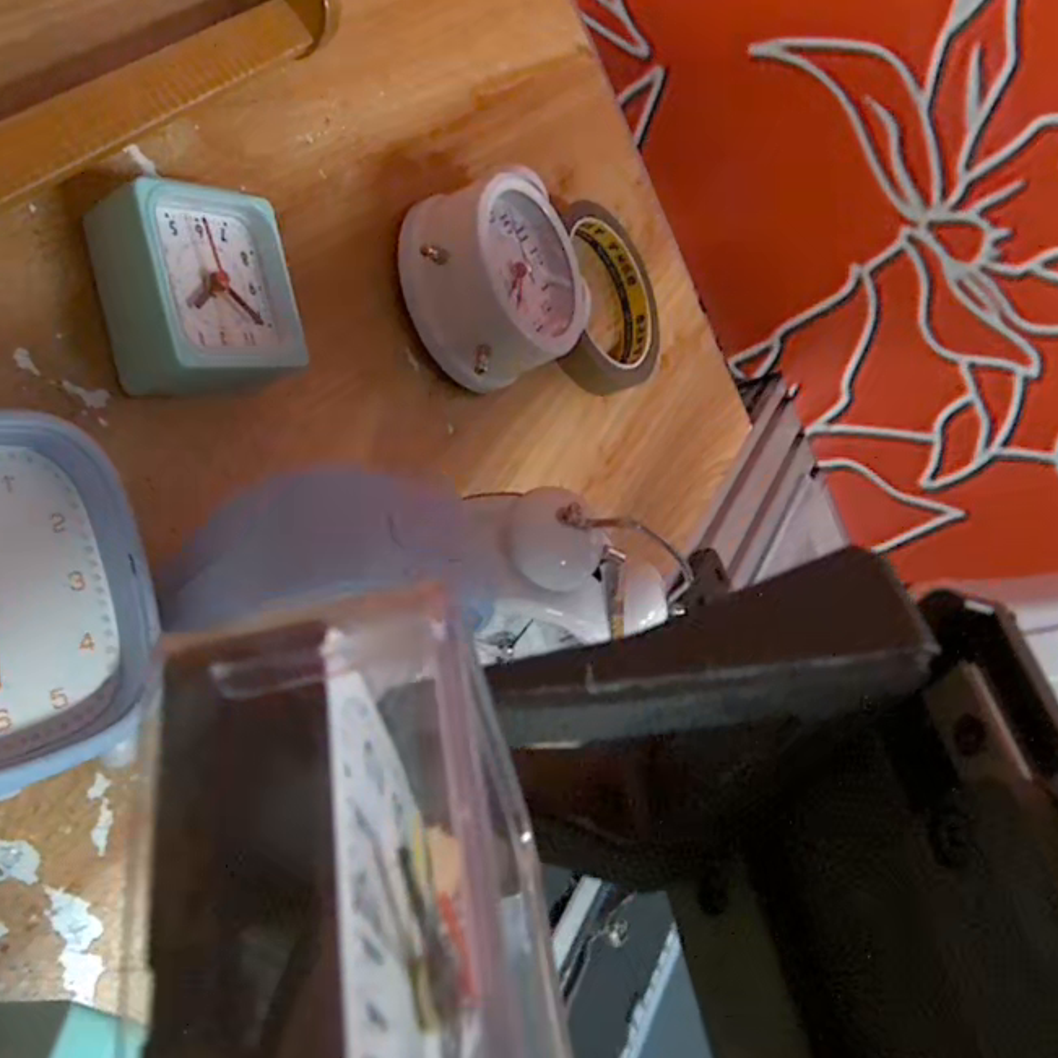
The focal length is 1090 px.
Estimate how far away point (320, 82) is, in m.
0.472
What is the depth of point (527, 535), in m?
0.379
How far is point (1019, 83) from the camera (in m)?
0.678
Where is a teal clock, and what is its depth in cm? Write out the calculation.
Position in the image: (179, 244)
Edges: (103, 304), (282, 260)
Apparent size = √((282 − 103)² + (304 − 260)²) = 184 px
True size ≈ 6.6 cm
Depth = focal length × true size / apparent size = 1090 × 6.6 / 184 = 39.1 cm
